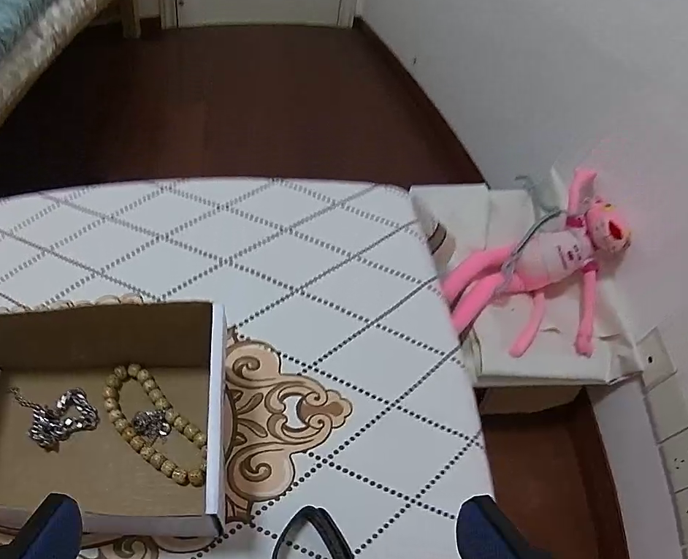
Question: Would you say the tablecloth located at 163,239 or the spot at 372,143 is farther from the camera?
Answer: The spot at 372,143 is further away.

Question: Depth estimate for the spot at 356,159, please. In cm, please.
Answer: That's 125.4 cm.

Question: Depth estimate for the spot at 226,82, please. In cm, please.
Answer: About 147.1 cm from the camera.

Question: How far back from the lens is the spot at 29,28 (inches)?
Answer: Maybe 27.6 in.

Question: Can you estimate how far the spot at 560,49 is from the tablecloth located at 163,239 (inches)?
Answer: roughly 34.1 in

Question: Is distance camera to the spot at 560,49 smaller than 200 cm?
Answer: Yes

